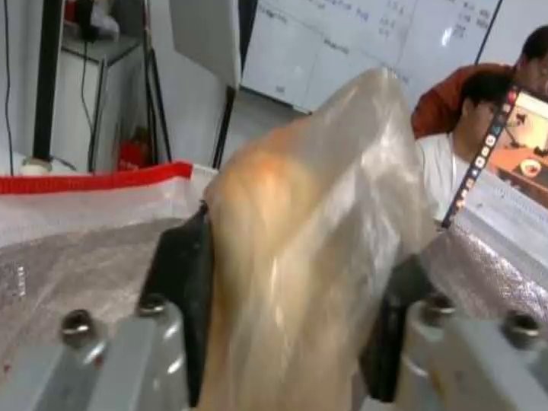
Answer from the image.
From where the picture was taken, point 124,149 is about 247.9 cm away.
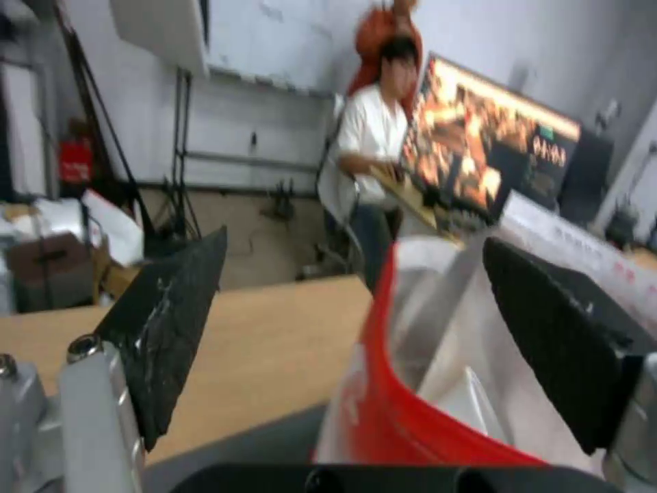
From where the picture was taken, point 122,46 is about 223.7 cm away.
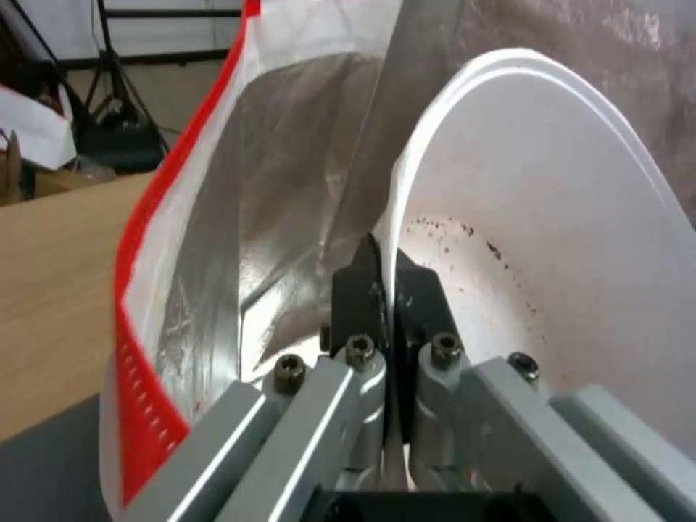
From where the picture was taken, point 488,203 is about 22.8 cm away.
